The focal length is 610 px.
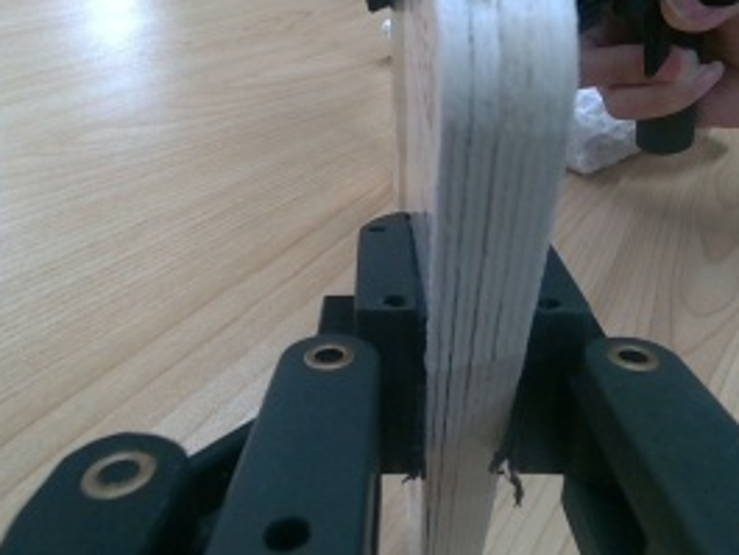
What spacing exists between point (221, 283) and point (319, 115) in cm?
12.5

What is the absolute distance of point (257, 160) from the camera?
255mm

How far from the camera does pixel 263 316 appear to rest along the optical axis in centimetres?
19.1

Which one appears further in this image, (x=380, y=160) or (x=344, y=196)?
(x=380, y=160)

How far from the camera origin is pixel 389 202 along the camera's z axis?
249mm

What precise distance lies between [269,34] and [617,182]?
8.44 inches

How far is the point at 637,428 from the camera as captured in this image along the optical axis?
2.40 inches

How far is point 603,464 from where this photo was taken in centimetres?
7.2

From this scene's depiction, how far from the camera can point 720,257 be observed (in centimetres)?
25.4

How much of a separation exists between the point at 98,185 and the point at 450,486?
190mm

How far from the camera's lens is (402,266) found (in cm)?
9.5

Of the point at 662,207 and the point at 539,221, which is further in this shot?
the point at 662,207

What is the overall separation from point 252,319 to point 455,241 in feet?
0.438

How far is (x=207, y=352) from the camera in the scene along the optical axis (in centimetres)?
17.8

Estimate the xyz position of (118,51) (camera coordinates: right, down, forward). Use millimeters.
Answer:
(-125, -113, 310)

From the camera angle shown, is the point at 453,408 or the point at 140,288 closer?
the point at 453,408

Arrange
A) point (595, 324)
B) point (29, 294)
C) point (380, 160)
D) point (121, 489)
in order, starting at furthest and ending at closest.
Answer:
point (380, 160)
point (29, 294)
point (595, 324)
point (121, 489)

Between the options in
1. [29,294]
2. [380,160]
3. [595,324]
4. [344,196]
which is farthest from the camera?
[380,160]

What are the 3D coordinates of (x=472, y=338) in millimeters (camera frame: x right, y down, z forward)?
(13, 7, 72)

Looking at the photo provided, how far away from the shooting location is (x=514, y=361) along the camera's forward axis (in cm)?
7.4

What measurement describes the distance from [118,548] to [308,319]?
141mm

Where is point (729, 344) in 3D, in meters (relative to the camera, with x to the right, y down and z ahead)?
(0.132, 0.025, 0.213)

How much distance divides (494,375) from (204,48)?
0.304 meters
